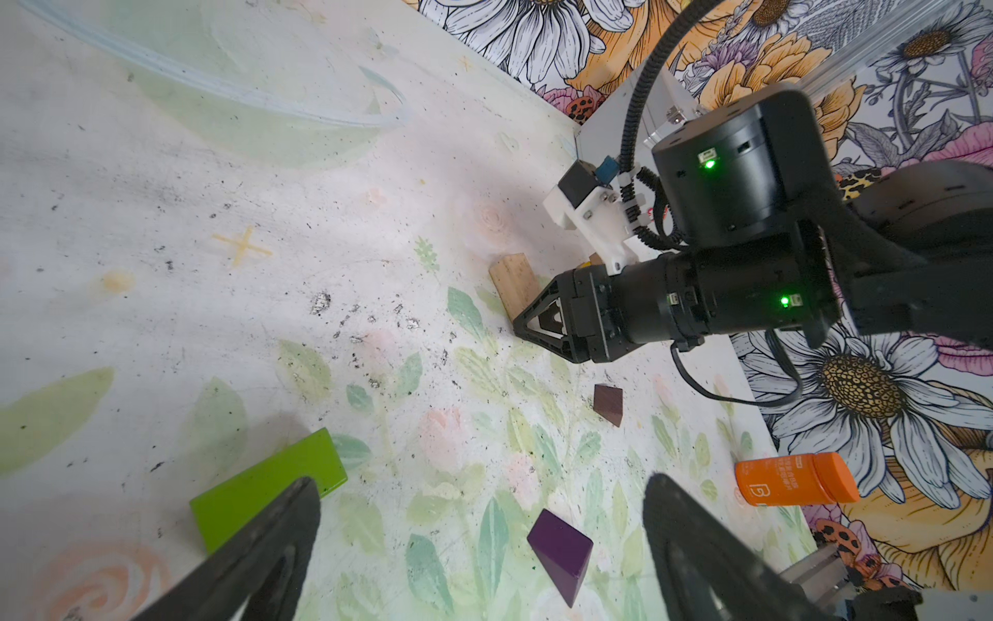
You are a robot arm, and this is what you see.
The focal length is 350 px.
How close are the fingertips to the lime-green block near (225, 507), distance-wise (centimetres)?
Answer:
13.6
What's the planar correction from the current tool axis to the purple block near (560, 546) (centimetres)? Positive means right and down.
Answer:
(5.8, 18.1)
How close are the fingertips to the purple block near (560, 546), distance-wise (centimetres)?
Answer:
21.1
